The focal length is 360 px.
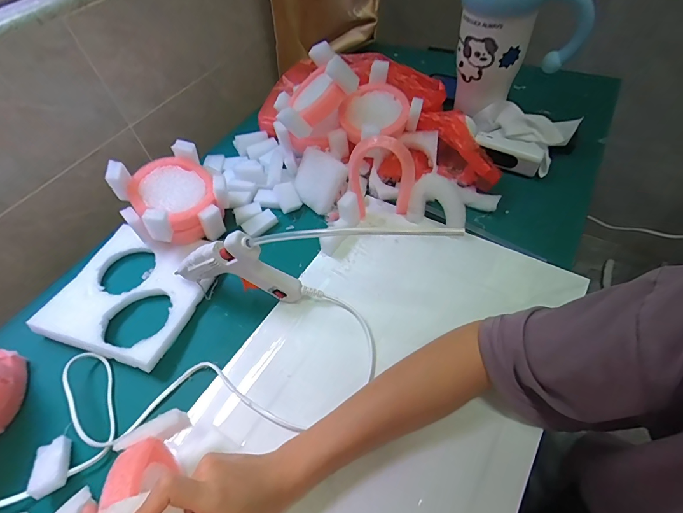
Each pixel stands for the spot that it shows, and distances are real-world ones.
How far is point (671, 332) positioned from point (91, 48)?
29.49 inches

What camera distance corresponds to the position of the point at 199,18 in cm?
66.2

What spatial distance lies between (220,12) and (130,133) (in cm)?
29.4

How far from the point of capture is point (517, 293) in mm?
423

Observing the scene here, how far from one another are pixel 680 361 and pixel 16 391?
58.0 cm

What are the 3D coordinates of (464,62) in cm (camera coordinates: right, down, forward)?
(17.4, -27.4, 51.4)

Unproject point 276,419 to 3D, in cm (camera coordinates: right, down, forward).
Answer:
(-6.4, 16.0, 35.8)

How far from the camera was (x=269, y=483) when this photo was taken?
28.3cm

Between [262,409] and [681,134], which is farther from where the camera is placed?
[681,134]

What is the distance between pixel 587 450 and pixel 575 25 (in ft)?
1.707

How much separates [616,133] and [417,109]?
863mm

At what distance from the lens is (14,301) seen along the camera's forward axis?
0.577 metres

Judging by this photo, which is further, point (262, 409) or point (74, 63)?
point (74, 63)

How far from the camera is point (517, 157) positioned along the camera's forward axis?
52.1 cm

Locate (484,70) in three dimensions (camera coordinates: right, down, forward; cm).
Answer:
(19.8, -25.7, 50.5)

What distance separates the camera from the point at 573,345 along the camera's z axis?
0.261 m

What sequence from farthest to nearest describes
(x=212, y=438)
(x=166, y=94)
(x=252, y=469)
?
(x=166, y=94) > (x=212, y=438) > (x=252, y=469)

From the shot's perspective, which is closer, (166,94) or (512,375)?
(512,375)

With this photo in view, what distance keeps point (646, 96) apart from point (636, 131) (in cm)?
10.0

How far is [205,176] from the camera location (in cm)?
49.4

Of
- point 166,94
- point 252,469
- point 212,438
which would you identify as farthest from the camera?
point 166,94

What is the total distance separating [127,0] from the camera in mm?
548

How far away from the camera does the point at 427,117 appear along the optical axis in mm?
535
